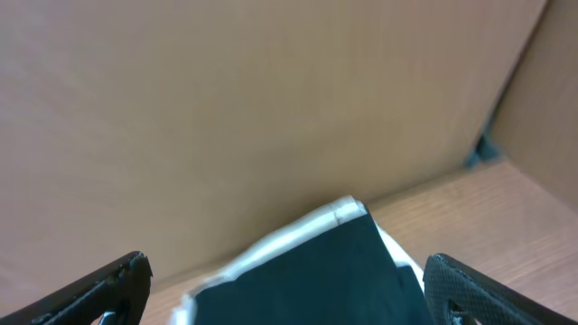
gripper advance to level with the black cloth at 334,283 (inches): 5.0
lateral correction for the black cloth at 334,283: right
